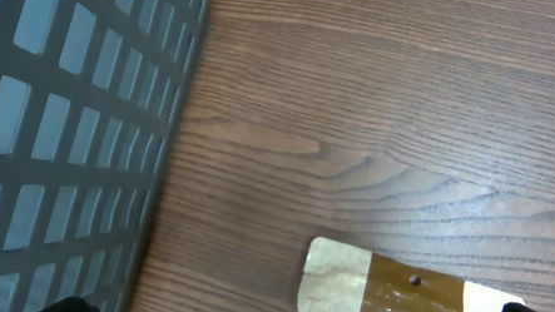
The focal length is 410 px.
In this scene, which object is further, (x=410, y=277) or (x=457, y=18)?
(x=457, y=18)

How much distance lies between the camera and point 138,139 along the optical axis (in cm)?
24.0

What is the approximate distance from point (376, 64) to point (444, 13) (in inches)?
2.48

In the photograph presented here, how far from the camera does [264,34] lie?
1.074 feet

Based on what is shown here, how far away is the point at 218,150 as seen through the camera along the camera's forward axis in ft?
1.057

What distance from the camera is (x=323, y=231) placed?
0.301 metres

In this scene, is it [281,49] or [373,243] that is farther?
[281,49]

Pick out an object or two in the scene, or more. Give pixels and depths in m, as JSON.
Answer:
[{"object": "grey basket", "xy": [28, 140], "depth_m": 0.151}]

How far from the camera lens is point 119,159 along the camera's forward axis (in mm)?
223

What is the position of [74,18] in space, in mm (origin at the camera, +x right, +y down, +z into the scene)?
(-77, -52, 159)

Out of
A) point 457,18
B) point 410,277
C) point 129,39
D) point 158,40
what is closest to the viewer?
point 129,39

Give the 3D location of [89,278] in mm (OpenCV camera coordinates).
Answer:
(-103, 68, 223)

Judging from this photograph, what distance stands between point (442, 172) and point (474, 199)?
0.029 metres

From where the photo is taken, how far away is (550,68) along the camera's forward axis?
28.8cm

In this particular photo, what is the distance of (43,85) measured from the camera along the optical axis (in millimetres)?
151

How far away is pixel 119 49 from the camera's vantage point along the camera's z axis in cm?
19.6

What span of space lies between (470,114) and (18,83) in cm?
27.5

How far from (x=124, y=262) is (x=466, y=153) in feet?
0.818
